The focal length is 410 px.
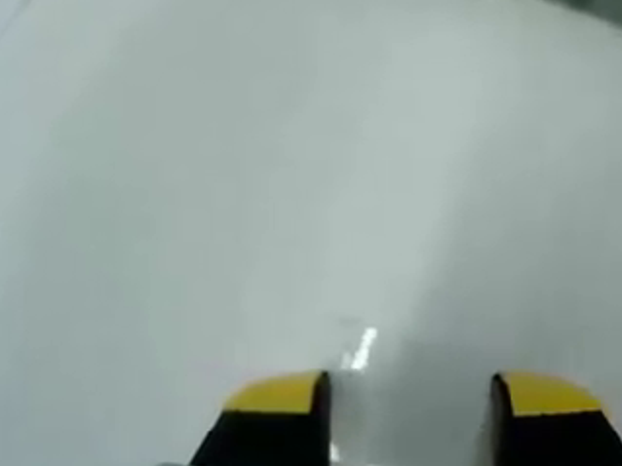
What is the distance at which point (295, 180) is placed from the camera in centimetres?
15.5

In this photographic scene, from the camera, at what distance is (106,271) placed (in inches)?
6.48

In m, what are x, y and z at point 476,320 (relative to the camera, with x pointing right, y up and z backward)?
(0.053, -0.030, -0.126)

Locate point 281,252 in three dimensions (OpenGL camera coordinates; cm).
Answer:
(-1.1, -0.7, -14.8)

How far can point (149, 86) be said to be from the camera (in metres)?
0.19

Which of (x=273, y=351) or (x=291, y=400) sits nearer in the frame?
(x=291, y=400)

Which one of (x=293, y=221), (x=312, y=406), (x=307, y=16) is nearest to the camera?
(x=312, y=406)

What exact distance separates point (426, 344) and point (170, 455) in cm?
10.6

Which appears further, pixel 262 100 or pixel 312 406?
pixel 262 100

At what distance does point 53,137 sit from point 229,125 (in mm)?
118

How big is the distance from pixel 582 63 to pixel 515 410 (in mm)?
149

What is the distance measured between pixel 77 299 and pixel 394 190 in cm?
14.6

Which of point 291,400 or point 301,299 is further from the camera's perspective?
point 301,299

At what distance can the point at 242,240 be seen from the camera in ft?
0.50

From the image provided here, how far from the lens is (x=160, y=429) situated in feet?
0.46

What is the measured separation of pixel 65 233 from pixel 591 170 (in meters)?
0.23

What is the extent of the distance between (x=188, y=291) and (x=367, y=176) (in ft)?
0.26

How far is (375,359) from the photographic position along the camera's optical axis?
0.429 feet

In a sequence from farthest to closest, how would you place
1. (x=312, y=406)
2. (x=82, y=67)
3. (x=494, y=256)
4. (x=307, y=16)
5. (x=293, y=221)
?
(x=82, y=67) > (x=307, y=16) > (x=293, y=221) > (x=494, y=256) > (x=312, y=406)

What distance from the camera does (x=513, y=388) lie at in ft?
0.30

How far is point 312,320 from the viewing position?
0.456 feet

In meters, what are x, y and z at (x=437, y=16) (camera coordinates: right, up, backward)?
(0.054, 0.099, -0.164)

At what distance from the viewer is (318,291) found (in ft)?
0.46
